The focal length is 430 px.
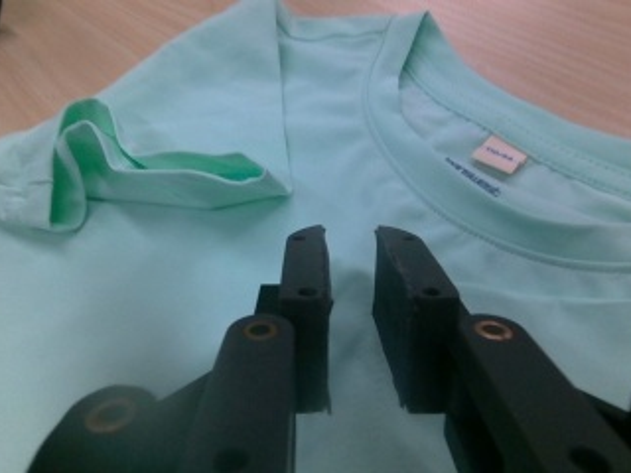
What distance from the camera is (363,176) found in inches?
5.84

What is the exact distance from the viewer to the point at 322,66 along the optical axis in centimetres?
18.1

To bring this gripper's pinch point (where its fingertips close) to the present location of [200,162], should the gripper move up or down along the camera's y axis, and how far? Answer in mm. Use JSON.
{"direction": "up", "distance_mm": 29}

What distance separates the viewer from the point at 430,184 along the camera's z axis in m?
0.141

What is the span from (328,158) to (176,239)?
6.0cm

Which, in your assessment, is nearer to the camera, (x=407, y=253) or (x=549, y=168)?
(x=407, y=253)

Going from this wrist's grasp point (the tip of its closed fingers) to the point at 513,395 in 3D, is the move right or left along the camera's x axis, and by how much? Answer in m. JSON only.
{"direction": "right", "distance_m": 0.017}

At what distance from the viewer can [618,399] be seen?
0.101 metres

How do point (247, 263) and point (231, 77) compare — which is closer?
point (247, 263)

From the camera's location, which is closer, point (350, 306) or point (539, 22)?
point (350, 306)

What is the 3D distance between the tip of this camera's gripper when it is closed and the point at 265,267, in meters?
0.033

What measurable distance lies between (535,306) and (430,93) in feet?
0.308

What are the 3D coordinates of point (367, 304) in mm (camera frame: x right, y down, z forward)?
(13, 17, 106)

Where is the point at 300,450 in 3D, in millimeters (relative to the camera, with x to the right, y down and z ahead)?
(-4, 53, 106)

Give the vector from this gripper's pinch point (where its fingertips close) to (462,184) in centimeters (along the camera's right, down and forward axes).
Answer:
(3.9, -2.3, 2.4)

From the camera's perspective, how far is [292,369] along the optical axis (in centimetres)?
6.1

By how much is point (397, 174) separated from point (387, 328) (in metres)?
0.070

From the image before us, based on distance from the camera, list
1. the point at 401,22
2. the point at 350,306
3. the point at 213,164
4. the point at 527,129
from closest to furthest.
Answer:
1. the point at 350,306
2. the point at 213,164
3. the point at 527,129
4. the point at 401,22

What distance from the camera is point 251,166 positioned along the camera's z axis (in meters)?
0.126

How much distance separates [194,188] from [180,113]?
0.186ft

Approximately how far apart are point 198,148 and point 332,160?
5.4cm

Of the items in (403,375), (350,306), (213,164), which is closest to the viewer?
(403,375)

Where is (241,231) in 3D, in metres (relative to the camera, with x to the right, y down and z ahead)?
(-0.025, -0.002, 0.142)

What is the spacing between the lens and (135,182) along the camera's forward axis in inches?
5.46

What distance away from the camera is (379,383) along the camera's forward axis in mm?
112

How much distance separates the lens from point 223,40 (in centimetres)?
18.1

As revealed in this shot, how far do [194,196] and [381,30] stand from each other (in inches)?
4.20
